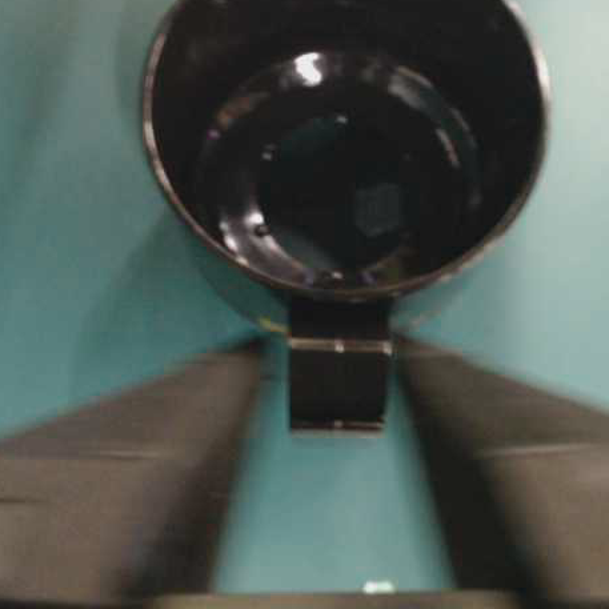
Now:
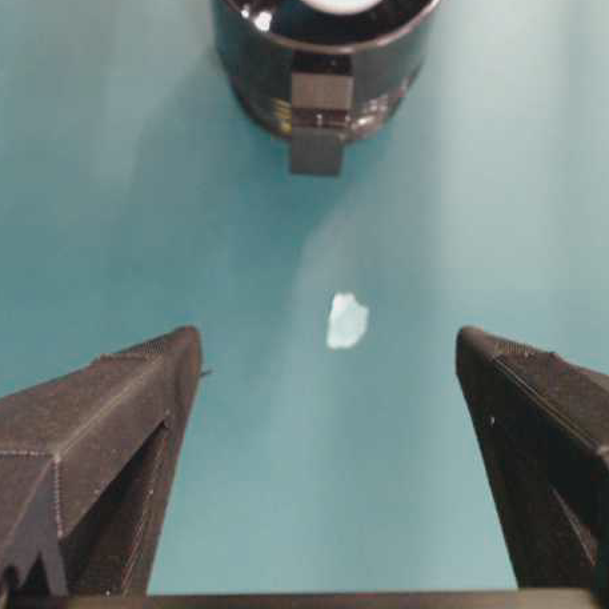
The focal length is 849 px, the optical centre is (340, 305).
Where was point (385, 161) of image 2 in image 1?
hidden
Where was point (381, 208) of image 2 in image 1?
hidden
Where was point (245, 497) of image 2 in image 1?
out of view
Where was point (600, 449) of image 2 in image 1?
on the gripper
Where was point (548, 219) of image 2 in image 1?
out of view
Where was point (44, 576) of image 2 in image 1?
on the gripper
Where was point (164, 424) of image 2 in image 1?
on the gripper
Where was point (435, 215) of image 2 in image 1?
hidden
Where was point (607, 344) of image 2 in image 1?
out of view
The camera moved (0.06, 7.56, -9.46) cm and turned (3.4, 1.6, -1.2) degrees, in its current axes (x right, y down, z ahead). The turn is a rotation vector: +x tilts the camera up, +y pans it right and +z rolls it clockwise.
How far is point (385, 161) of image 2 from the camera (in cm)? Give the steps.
Match in image 1: hidden, so can't triangulate
Estimated depth ≈ 29.9 cm
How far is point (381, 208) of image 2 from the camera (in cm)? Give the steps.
Match in image 1: hidden, so can't triangulate
Estimated depth ≈ 29.4 cm
